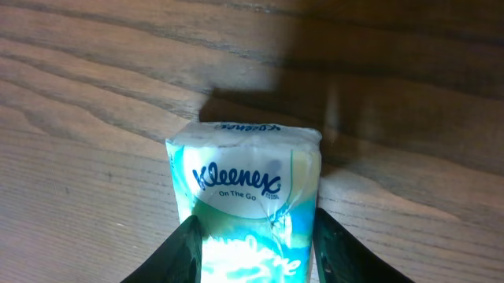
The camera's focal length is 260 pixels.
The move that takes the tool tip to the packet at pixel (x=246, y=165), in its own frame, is 0 cm left, 3 cm up and 0 cm back.
